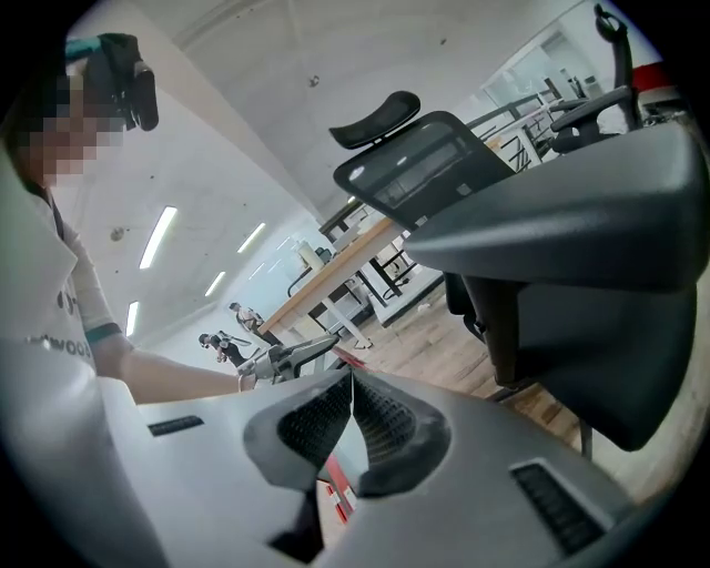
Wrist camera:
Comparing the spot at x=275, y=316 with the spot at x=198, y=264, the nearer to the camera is the spot at x=275, y=316.
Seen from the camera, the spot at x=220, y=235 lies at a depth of four hundred eleven centimetres.
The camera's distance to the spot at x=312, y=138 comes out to three hundred sixteen centimetres.
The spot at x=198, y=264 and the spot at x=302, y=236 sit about three hundred sixty-two centimetres from each other.
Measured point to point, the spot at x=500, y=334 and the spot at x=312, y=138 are four hundred eighty-four centimetres apart.
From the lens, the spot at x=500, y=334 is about fifteen centimetres away.
